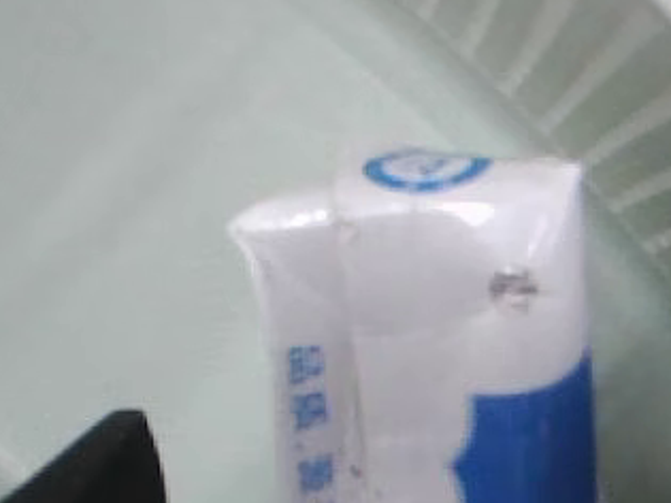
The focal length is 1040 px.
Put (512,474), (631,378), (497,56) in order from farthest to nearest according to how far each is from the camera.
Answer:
(631,378) > (497,56) > (512,474)

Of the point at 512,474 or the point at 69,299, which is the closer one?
the point at 512,474

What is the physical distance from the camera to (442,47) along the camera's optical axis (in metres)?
0.214

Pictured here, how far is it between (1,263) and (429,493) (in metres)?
0.149

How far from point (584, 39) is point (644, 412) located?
0.088 meters

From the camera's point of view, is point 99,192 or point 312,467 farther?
point 99,192

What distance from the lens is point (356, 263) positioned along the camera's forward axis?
0.118m

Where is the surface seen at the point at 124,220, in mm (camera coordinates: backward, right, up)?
(-235, -45, 7)

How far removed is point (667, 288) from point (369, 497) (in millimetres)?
121

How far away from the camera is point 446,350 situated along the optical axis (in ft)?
0.381

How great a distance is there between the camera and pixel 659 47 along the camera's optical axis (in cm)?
16.8

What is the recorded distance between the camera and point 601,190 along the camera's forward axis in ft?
0.697

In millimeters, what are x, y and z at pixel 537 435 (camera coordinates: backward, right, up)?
(-114, 22, -21)

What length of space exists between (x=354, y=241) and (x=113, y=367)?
0.133 metres

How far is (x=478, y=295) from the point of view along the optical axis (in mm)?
115

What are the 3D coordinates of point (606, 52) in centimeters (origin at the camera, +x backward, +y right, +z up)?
(-17.7, 4.7, 3.4)

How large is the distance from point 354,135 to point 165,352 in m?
0.063

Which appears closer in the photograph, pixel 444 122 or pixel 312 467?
pixel 312 467

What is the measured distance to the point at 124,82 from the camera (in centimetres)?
23.3

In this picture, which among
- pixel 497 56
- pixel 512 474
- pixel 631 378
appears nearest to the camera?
pixel 512 474

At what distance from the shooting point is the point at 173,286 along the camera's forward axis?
0.770ft

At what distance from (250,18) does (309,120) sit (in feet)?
0.081

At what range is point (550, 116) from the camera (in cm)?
20.2
